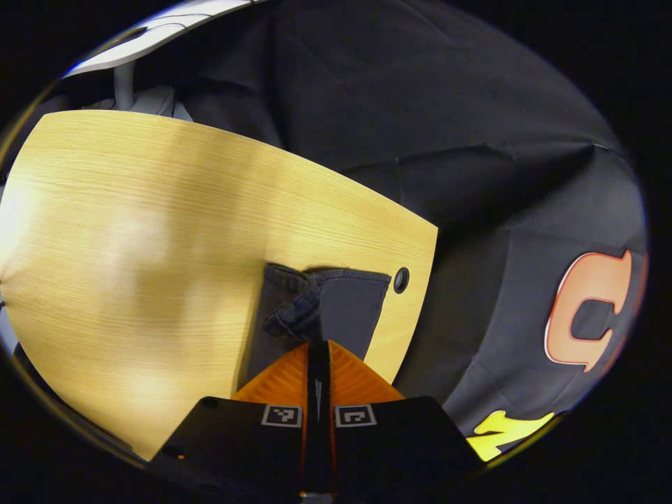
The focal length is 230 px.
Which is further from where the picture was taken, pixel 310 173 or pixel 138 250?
pixel 310 173

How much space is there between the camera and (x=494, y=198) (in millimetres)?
432

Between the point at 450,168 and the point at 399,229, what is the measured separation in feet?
1.087

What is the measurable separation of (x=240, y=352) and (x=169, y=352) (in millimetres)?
83

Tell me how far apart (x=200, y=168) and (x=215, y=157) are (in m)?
0.018

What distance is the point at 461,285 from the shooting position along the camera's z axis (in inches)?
17.95

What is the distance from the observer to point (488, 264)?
0.415 m

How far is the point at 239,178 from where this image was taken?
0.613 feet

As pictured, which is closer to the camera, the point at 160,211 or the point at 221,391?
the point at 160,211

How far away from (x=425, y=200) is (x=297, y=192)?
18.26 inches

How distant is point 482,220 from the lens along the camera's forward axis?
1.477 feet

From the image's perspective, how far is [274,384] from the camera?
0.084 meters

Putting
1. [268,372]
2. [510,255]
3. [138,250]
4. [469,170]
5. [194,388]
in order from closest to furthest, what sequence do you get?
[268,372], [138,250], [194,388], [510,255], [469,170]

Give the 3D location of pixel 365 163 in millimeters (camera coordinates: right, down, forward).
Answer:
(101, -332, 684)

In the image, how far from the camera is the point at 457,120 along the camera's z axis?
1.341ft

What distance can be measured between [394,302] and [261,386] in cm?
36.1

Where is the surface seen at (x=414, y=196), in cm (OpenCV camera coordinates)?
(23.1, -18.4, 60.8)

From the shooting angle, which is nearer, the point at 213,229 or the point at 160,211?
the point at 160,211

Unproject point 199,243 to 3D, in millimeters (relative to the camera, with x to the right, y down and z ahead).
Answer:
(-121, -9, 172)

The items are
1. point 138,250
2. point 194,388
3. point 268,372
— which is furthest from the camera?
point 194,388

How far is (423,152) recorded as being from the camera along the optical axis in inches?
21.87

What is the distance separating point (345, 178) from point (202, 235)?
19.3cm

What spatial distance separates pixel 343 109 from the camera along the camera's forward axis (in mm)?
527
